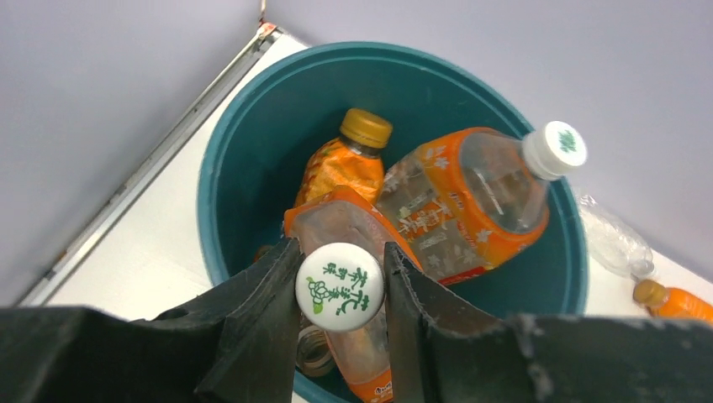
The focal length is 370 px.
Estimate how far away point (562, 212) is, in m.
0.259
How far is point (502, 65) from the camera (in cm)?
49.9
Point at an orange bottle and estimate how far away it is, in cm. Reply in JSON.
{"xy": [345, 163], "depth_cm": 29.4}
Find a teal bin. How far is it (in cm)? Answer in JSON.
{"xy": [379, 77], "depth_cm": 27.4}
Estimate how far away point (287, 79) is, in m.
0.243
